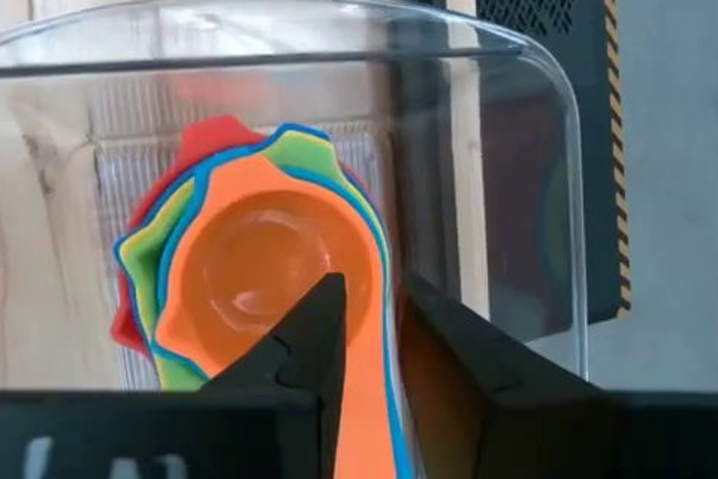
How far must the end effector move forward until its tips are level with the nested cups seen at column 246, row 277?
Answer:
Approx. 2.6 centimetres.
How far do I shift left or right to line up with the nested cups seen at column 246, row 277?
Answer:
Left 3.3 centimetres.
